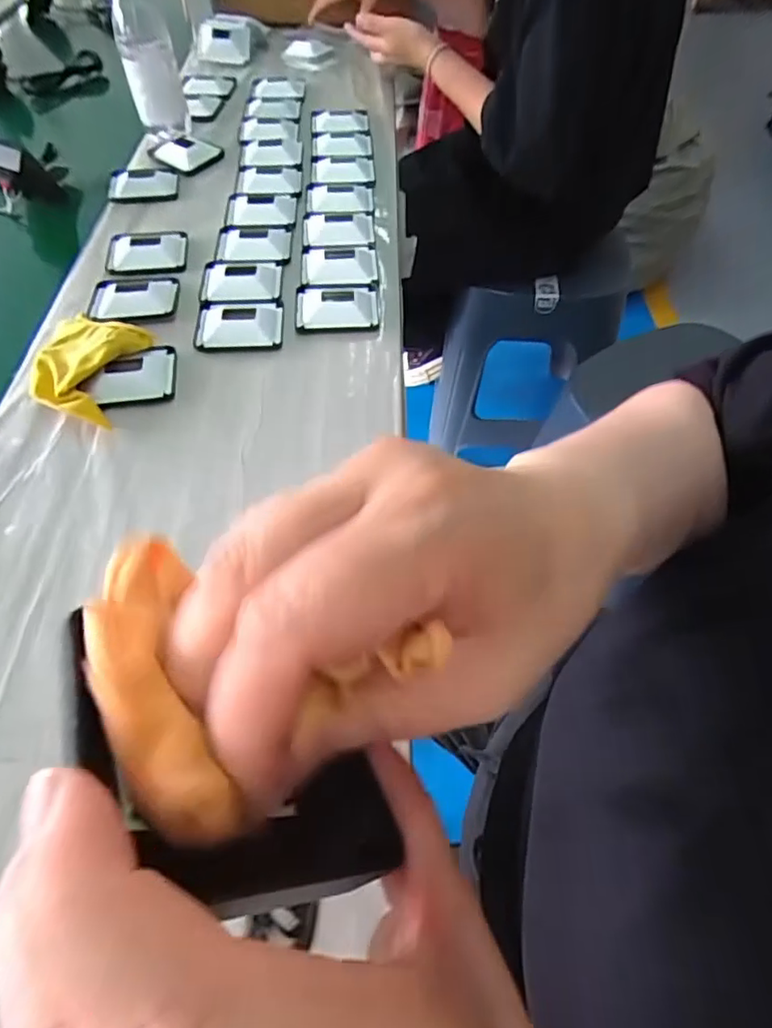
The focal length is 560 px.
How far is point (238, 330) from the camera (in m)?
0.507
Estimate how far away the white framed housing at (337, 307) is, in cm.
53.5
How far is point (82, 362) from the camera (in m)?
0.450
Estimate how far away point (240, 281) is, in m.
0.541
